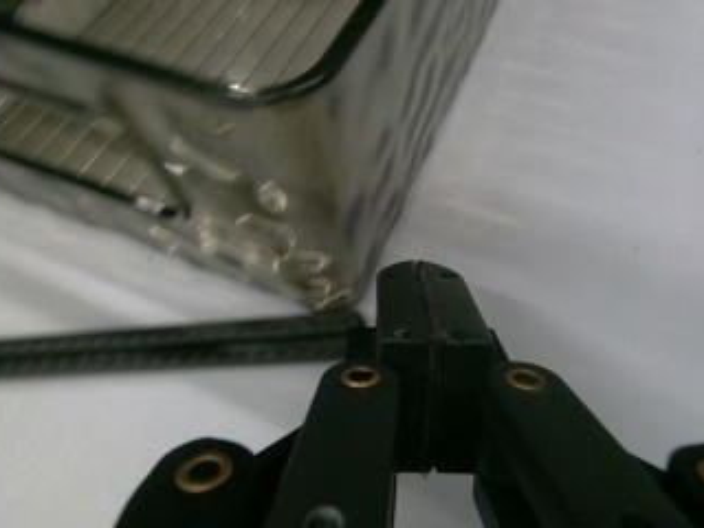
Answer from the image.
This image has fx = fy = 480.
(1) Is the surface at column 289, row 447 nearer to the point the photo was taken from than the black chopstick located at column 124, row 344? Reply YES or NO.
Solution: YES
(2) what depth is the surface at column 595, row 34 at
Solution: approx. 17cm
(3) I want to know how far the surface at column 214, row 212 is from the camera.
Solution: approx. 10cm
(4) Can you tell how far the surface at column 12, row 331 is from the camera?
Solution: approx. 13cm
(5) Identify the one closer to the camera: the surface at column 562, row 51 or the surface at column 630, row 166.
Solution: the surface at column 630, row 166
